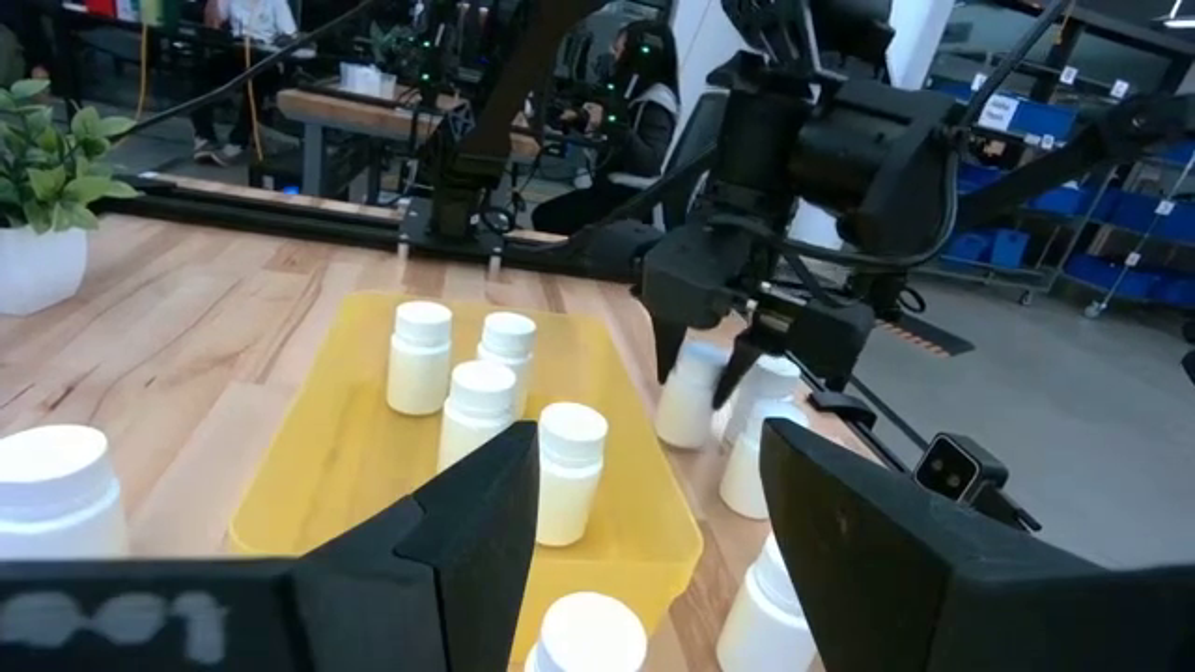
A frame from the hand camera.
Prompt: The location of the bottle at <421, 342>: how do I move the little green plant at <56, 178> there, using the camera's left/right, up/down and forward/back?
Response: Right 0.241 m, down 0.108 m, back 0.001 m.

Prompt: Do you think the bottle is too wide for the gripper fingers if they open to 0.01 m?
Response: Yes.

